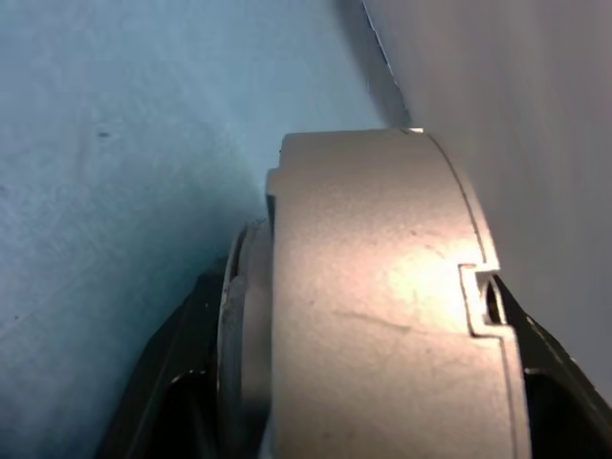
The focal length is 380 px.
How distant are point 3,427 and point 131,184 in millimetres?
57

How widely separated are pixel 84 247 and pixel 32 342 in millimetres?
22

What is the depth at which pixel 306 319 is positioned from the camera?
57mm

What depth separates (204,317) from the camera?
0.072 metres

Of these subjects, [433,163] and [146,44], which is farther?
[146,44]

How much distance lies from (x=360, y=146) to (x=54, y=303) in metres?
0.069

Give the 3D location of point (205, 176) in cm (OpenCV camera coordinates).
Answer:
(-3.2, -1.8, 11.8)

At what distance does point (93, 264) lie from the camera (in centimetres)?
8.2

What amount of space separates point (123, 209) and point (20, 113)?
2.9 centimetres

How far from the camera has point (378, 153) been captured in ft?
0.235

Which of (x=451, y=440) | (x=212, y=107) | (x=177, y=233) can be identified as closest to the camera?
(x=451, y=440)

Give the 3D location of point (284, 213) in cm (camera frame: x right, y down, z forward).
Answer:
(-0.4, -0.3, 6.4)

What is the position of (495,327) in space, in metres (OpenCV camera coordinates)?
(0.030, 0.015, 0.059)

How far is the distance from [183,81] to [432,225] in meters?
0.099

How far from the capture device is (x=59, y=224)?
0.261 ft

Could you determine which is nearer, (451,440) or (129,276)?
(451,440)

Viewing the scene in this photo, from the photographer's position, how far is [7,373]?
0.217 ft

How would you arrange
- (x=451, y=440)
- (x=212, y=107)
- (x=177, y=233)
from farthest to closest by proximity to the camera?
(x=212, y=107)
(x=177, y=233)
(x=451, y=440)

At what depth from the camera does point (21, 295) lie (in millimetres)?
71

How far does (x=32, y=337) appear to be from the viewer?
0.070 m

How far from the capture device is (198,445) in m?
0.067

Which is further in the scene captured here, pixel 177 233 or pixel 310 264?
pixel 177 233

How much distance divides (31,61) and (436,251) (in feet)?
0.318
